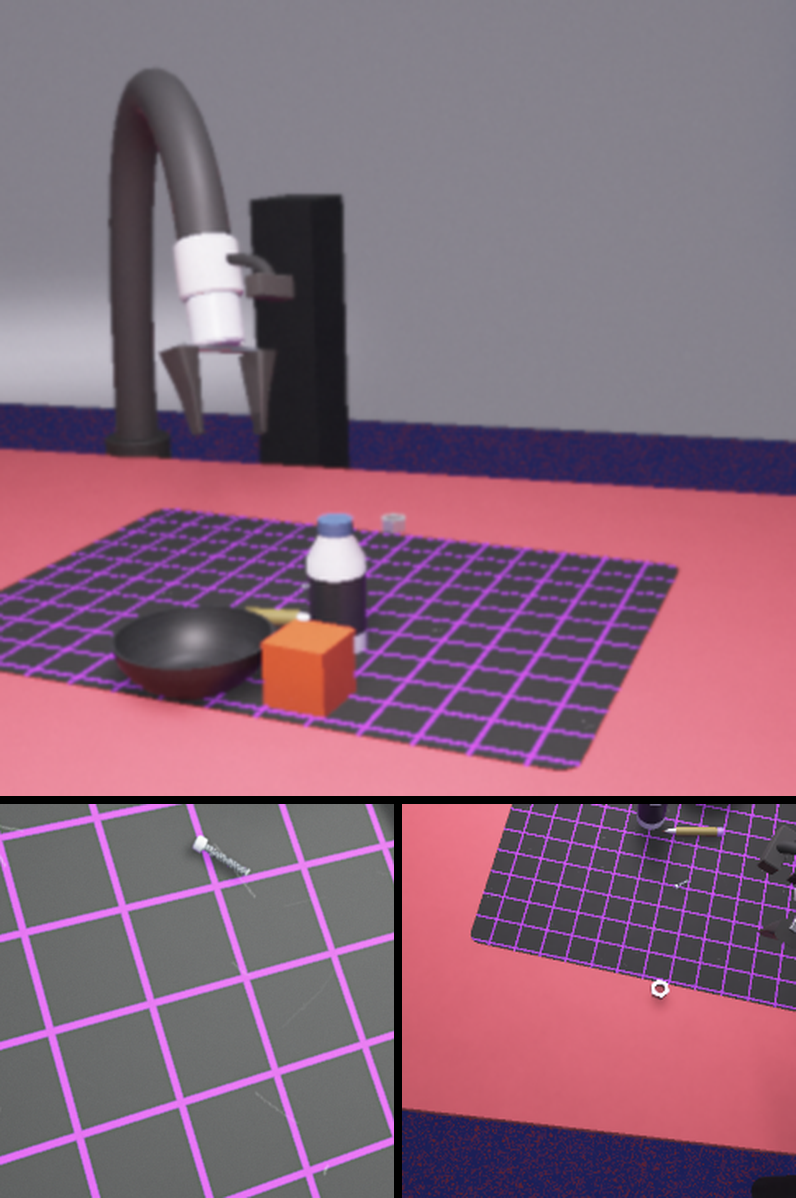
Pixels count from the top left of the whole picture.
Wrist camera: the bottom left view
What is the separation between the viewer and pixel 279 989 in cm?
27.8

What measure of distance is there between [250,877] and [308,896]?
0.03 m

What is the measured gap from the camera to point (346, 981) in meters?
0.28

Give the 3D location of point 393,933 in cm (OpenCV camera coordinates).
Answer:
(8.9, -3.1, 29.3)

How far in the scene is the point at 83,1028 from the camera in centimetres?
26.0

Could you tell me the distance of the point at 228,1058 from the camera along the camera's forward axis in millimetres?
269

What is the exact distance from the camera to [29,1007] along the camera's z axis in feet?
0.84

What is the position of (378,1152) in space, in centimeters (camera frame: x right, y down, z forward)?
(7.6, 6.4, 27.4)

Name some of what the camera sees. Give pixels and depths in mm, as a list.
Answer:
- bolt (217, 855): 278 mm

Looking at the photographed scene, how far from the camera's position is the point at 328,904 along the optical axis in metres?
0.29

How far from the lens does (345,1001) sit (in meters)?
0.28

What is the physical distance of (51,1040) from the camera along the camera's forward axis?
257 millimetres
